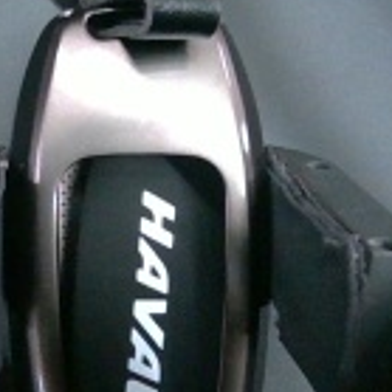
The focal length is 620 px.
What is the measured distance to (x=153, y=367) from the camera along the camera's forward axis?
0.089 meters

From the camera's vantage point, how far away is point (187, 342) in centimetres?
9.0

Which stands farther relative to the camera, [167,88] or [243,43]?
[243,43]

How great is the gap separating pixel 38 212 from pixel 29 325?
16 millimetres

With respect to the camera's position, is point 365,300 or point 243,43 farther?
point 243,43

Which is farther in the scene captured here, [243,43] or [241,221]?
[243,43]

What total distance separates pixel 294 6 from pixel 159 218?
0.175 feet

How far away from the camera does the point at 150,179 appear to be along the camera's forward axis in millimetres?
90

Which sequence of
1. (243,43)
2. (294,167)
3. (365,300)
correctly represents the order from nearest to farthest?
(365,300) < (294,167) < (243,43)

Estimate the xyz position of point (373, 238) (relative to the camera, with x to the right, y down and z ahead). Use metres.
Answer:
(0.020, 0.005, 0.075)

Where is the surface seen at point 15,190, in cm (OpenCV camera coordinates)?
(-2.7, -0.1, 8.9)

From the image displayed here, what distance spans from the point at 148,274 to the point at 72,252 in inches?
0.45

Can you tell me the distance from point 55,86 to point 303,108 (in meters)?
0.050

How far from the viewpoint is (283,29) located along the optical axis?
11.7cm

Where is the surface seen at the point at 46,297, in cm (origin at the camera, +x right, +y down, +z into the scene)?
(-2.2, 1.5, 8.7)

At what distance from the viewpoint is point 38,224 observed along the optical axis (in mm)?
87

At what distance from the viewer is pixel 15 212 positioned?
88 mm

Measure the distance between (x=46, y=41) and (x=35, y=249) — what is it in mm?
31

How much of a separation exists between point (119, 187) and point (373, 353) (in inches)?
1.52

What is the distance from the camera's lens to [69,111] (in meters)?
0.088

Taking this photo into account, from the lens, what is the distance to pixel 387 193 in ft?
0.399

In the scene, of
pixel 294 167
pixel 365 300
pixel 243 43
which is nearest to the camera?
pixel 365 300

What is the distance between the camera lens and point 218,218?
91 millimetres
